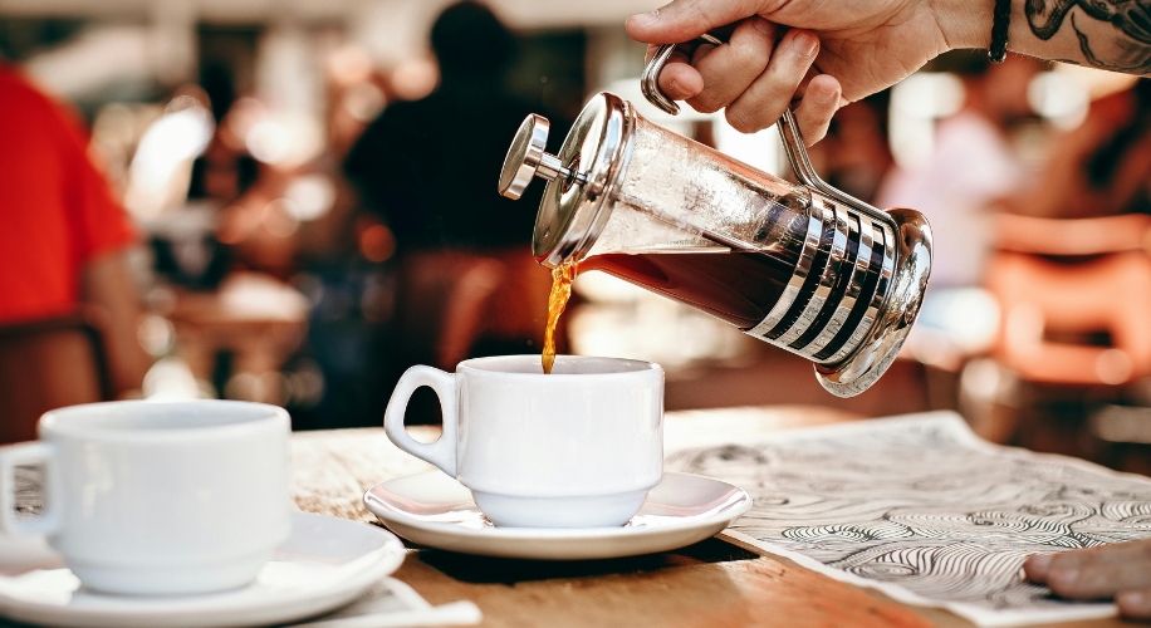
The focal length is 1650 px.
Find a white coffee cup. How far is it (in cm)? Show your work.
Pixel: (544, 436)
Opposite edges: (386, 418), (662, 451)
Span in pixels = √((662 − 386)² + (451 − 418)²) = 278 px
Actual span ≈ 10.7 cm
Depth = focal length × actual span ÷ span in pixels = 1650 × 10.7 ÷ 278 = 63.5 cm
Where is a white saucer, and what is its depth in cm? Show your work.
Pixel: (476, 535)
Opposite edges: (363, 501), (736, 516)
Span in pixels = √((736 − 363)² + (516 − 501)²) = 373 px
Actual span ≈ 14.7 cm
Depth = focal length × actual span ÷ span in pixels = 1650 × 14.7 ÷ 373 = 65.0 cm
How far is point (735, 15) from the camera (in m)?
0.753
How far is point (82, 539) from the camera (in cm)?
53.8
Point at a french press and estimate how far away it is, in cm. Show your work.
Pixel: (726, 232)
Opposite edges: (515, 142), (915, 315)
Span in pixels = √((915 − 515)² + (315 − 142)²) = 436 px
Actual span ≈ 17.6 cm
Depth = focal length × actual span ÷ span in pixels = 1650 × 17.6 ÷ 436 = 66.6 cm
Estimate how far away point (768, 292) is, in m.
0.674
